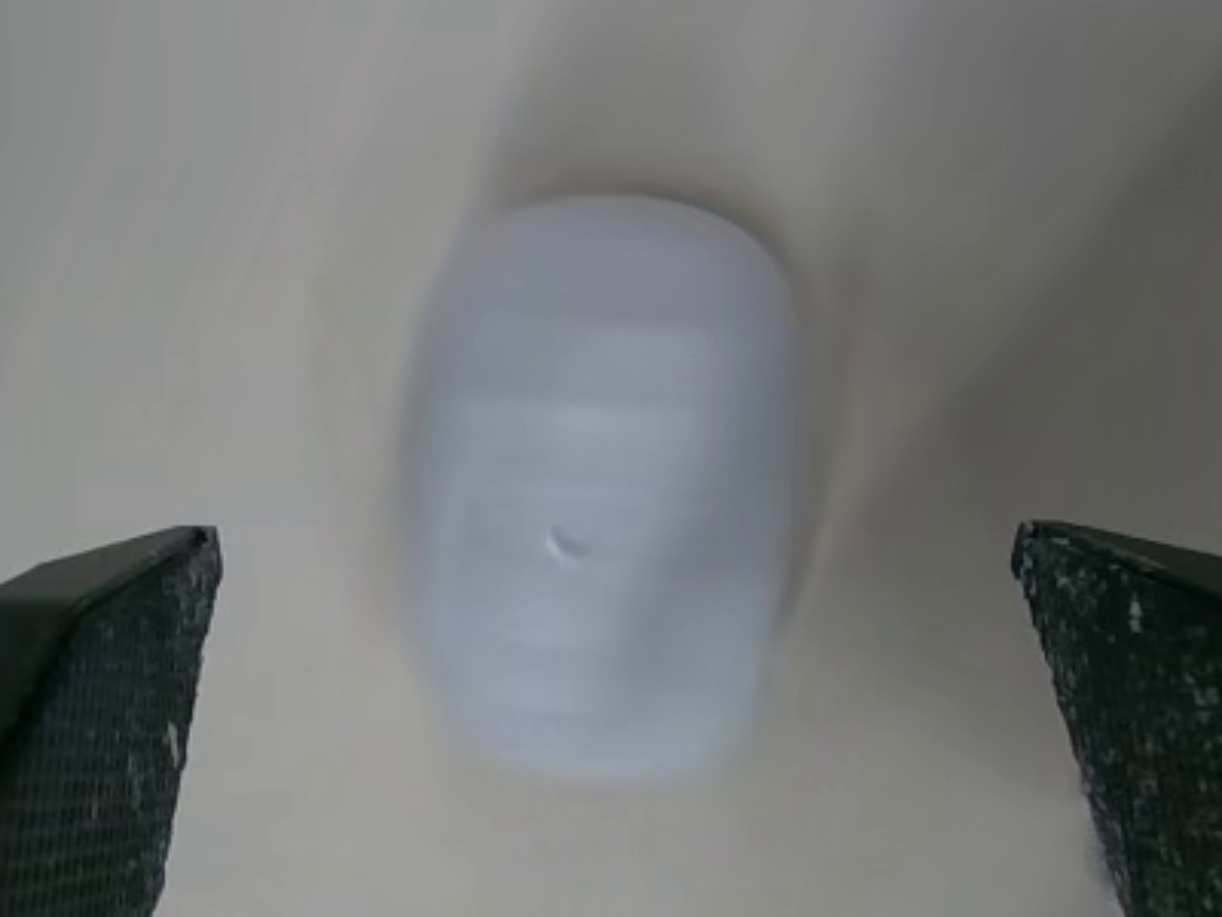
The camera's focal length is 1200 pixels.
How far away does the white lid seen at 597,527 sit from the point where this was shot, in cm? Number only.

11.8

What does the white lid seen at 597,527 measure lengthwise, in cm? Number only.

6.0

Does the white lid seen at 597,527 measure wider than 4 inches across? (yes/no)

No.

